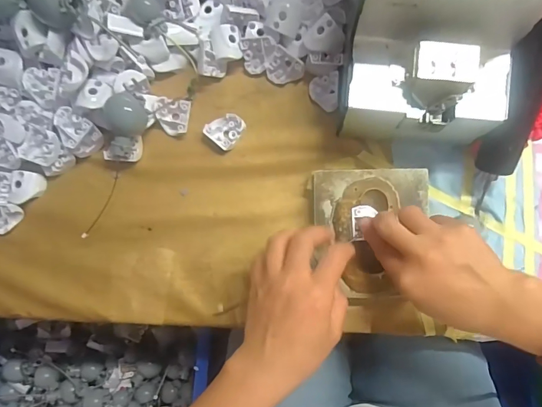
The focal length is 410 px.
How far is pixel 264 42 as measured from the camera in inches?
15.70

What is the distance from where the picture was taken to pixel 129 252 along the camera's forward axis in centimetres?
40.1

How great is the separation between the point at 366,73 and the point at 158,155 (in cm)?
20.8

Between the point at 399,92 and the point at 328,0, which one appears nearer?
the point at 399,92

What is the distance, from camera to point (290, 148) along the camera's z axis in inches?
15.83

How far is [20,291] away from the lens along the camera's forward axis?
0.398 meters

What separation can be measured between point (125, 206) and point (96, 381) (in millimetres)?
358

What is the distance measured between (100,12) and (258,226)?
0.233 meters

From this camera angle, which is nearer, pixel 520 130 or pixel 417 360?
pixel 520 130

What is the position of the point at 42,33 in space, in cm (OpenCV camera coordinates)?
(-19.5, -14.2, 38.3)

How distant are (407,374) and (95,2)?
46.4 centimetres

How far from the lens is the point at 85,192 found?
405 mm

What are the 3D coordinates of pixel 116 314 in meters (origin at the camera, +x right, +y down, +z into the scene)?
(-0.150, 0.109, 0.394)

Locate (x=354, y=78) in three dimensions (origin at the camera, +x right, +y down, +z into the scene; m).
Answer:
(0.066, -0.095, 0.330)

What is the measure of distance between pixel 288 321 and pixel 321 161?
0.567 feet

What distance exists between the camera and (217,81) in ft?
1.369

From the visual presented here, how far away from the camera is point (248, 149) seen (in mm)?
404

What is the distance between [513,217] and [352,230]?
0.161m

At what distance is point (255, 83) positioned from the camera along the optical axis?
418 mm

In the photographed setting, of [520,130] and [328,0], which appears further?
[328,0]

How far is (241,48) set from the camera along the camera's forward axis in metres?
0.406
